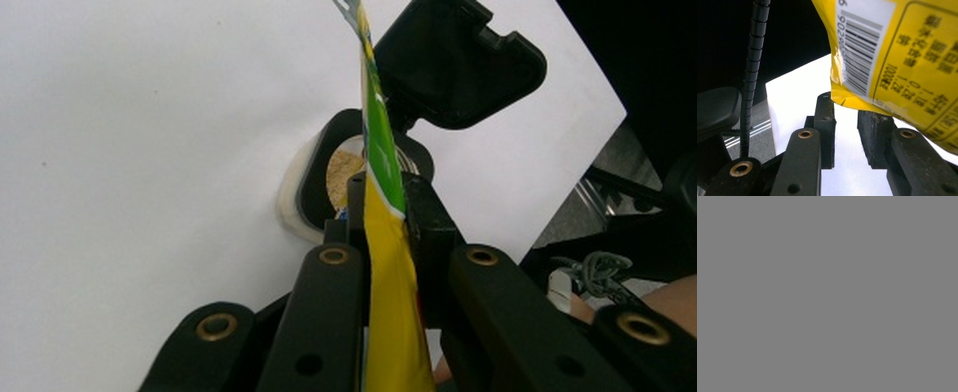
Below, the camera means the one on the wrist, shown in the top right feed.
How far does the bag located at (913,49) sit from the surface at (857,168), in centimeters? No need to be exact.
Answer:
18 centimeters
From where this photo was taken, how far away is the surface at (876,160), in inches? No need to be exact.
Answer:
3 inches or so.
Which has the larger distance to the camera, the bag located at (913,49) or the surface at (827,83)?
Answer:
The surface at (827,83) is farther.
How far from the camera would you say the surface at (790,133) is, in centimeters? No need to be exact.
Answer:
That's 26 centimeters.
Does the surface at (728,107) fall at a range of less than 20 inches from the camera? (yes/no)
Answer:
yes
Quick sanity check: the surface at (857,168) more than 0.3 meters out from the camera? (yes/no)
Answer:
no
